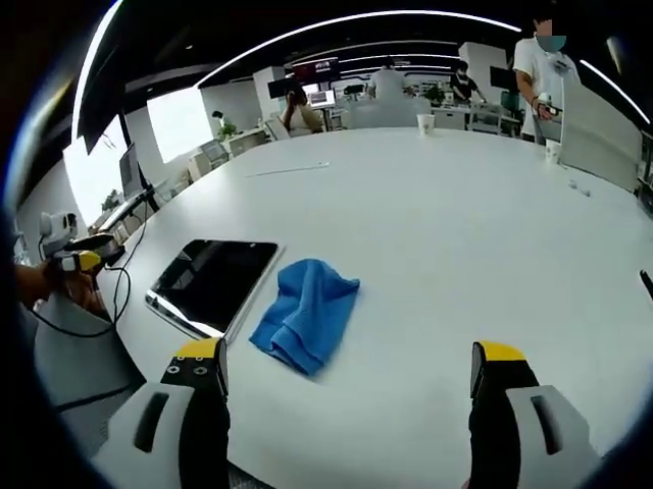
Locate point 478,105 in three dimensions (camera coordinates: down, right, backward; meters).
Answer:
(-2.025, 1.977, -2.050)

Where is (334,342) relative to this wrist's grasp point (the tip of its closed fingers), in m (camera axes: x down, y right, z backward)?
(0.023, -0.015, -0.039)

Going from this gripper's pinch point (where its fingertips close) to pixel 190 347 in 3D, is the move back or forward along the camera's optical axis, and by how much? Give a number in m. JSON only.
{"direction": "back", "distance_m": 0.044}

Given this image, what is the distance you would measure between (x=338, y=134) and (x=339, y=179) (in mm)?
608

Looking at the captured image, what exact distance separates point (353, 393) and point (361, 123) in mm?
1211

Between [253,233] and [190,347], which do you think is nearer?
[190,347]

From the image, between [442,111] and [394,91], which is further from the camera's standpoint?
[442,111]

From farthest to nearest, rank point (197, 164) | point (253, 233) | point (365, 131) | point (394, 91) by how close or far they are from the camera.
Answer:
point (197, 164) → point (394, 91) → point (365, 131) → point (253, 233)

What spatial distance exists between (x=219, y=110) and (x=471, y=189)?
5.917 m

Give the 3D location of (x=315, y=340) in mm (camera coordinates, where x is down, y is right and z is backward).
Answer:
(75, -18, -161)

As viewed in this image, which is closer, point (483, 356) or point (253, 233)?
point (483, 356)

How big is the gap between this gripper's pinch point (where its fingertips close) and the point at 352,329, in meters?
0.051

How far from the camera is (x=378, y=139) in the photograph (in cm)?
73.6

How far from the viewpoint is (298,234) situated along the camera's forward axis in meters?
0.299

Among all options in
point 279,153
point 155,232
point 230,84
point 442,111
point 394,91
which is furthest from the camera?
point 230,84

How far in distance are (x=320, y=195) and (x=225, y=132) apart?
4691 mm

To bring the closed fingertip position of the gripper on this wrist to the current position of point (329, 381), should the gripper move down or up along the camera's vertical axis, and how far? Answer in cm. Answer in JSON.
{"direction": "down", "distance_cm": 4.7}

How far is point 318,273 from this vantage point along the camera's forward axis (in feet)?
0.672

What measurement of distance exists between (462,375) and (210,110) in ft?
19.551

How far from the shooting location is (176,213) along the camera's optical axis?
51.4 cm

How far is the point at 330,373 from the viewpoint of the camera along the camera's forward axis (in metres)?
0.148

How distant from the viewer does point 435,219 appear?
0.925 feet

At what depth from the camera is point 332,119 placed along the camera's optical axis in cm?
307.6

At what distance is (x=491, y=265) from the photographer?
0.654 feet

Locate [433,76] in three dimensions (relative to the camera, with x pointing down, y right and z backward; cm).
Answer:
(-386.8, 213.6, -333.0)

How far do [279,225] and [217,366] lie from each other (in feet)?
0.889

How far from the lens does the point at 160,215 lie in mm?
556
